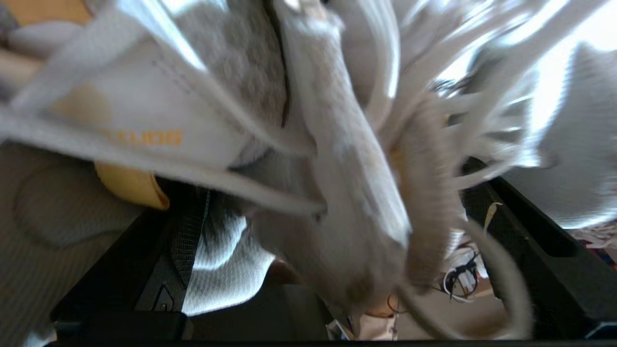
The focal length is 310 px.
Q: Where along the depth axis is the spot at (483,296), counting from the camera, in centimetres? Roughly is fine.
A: 106
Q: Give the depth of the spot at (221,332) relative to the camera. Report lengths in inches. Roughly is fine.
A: 15
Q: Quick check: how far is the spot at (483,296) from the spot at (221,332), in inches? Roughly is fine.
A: 39
